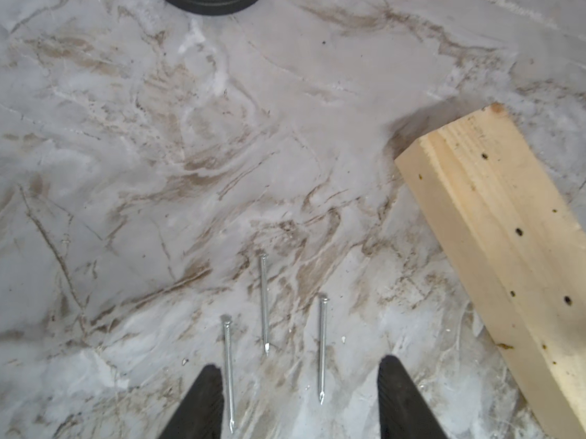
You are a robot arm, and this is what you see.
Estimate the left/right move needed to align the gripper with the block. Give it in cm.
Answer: 15.1cm to the right.
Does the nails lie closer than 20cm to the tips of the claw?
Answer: Yes.
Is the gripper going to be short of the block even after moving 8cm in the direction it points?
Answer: Yes.
